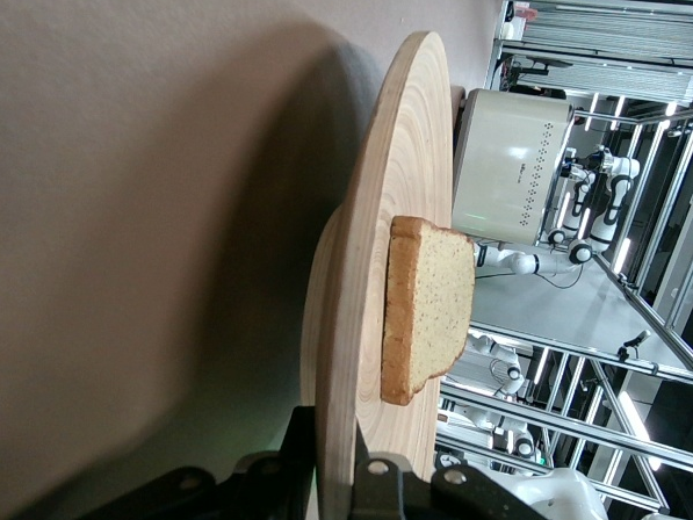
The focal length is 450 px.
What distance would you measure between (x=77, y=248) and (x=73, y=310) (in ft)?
0.04

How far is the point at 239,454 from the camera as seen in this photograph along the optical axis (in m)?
0.19

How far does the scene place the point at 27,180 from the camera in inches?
3.03

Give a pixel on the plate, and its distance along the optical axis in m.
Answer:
(375, 329), 0.180 m

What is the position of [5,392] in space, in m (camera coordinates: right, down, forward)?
(-0.062, 0.024, 0.082)

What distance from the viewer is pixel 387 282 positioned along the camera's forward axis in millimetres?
185

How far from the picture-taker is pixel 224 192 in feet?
0.44

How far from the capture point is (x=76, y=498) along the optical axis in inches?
4.04

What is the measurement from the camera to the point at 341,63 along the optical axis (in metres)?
0.20

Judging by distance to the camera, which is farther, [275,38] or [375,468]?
[275,38]

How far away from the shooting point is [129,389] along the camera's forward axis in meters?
0.11

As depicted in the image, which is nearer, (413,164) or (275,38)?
(275,38)

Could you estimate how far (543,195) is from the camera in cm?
72.7

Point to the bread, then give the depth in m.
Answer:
(427,310), 0.195 m

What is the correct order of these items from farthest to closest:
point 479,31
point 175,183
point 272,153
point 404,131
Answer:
point 479,31
point 404,131
point 272,153
point 175,183

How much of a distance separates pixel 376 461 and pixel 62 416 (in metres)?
0.08

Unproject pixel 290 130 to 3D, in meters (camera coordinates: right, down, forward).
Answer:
(-0.021, -0.048, 0.169)

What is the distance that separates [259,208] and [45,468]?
3.73 inches

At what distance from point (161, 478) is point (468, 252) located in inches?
6.58
